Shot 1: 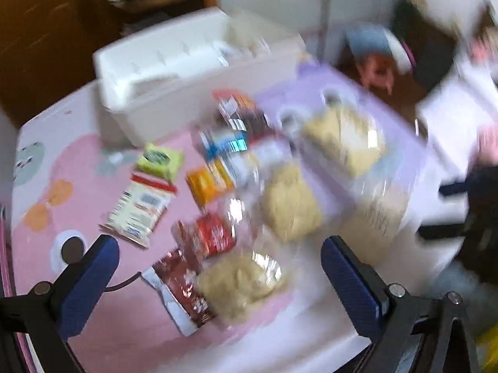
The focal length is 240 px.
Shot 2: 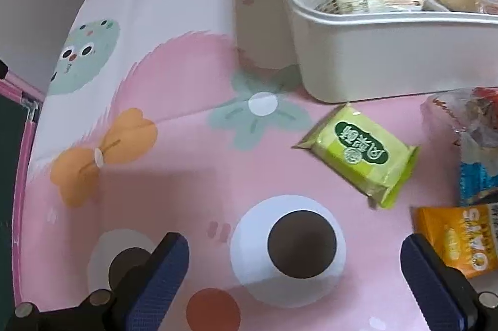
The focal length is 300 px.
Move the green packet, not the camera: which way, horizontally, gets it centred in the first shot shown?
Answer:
Right.
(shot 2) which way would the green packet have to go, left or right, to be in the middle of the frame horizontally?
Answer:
Left.
